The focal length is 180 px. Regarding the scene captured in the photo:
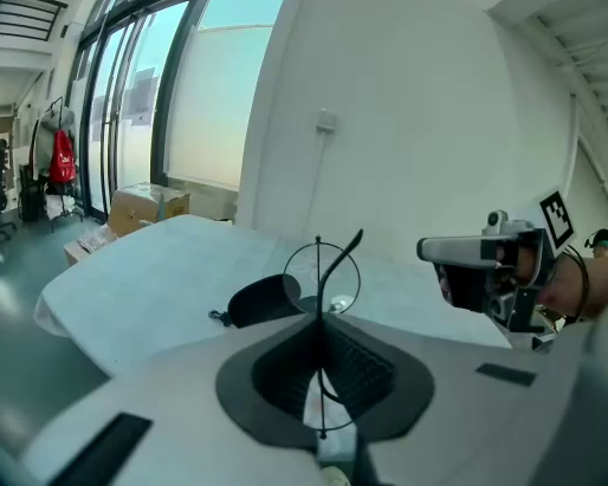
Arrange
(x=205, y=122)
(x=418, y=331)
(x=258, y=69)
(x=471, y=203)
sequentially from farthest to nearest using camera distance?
(x=205, y=122) → (x=258, y=69) → (x=471, y=203) → (x=418, y=331)

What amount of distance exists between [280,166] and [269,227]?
333mm

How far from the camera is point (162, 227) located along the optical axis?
56.1 cm

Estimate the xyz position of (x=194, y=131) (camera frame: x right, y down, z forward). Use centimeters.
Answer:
(-87.3, -84.4, 113.8)

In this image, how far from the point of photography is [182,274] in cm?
39.2

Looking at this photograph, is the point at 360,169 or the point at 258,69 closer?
the point at 360,169

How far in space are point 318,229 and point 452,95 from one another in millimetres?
1013

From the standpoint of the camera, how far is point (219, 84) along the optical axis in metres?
0.962

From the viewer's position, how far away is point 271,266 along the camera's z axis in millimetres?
505

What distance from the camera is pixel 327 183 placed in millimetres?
833

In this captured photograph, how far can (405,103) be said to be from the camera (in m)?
0.617

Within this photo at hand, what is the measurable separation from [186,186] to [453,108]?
2000mm

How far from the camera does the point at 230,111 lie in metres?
1.048

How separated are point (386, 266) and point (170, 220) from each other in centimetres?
85.1

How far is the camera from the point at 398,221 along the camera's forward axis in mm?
844

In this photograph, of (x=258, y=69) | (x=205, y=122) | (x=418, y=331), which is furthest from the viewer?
(x=205, y=122)

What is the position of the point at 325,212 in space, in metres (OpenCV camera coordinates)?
(0.110, -0.156, 0.889)

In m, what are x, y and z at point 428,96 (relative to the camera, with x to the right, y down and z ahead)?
(0.594, -0.705, 0.576)

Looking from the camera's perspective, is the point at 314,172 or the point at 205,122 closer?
the point at 314,172

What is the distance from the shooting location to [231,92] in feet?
3.229

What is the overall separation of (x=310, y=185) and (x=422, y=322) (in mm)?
729

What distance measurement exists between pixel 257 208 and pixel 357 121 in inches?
26.33

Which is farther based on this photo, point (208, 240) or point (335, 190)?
point (335, 190)
